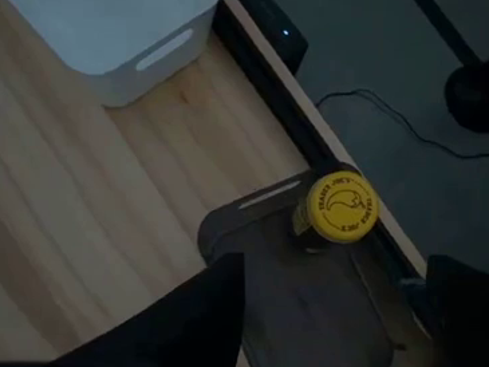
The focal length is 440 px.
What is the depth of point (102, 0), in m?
0.408
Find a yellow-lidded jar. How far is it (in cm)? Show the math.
Pixel: (334, 218)
Opposite edges: (325, 176), (342, 242)
Span in pixels = √((342 − 325)² + (242 − 176)²) = 68 px
Real span ≈ 4.7 cm
Distance from the camera = focal length × real span / span in pixels = 440 × 4.7 / 68 = 30.4 cm
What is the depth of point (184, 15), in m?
0.418
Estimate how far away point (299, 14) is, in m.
1.409
